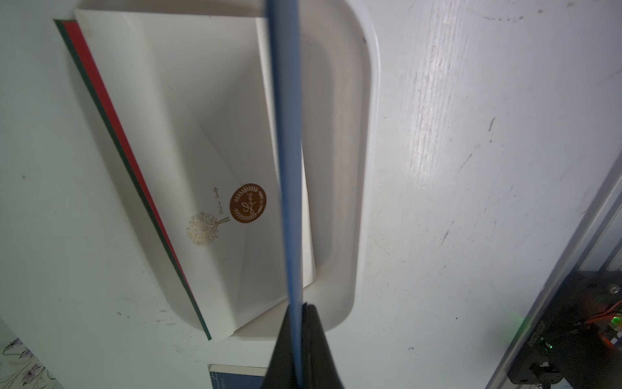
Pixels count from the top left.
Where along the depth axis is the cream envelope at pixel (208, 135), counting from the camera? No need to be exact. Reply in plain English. 5 inches.
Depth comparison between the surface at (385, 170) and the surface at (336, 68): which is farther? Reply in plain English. the surface at (385, 170)
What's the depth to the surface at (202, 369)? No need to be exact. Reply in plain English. 13 inches from the camera.
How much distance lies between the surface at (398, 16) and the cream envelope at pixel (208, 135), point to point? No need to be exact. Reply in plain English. roughly 6 inches
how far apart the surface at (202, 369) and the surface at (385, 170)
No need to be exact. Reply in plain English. They're about 15 inches apart.
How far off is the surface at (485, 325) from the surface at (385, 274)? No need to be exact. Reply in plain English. ~7 inches
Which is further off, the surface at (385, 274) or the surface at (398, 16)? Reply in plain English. The more distant is the surface at (385, 274).
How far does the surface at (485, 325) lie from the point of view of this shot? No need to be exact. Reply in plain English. Depth: 11 inches.
